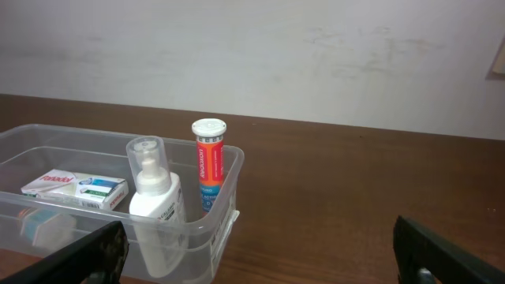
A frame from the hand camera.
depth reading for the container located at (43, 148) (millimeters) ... 361
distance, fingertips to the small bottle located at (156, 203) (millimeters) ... 154
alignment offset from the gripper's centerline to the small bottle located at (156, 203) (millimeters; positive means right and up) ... -83, -72
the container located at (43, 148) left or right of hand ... left
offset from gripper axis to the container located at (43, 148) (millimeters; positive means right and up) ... -297, -88
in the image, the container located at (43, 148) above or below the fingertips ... above
